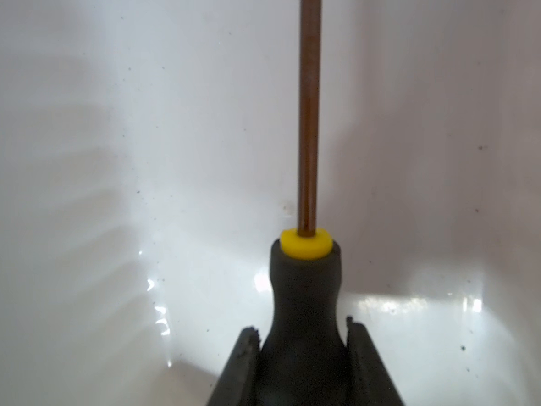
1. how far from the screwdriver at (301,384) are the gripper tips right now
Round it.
Around 2 centimetres, I'd say.
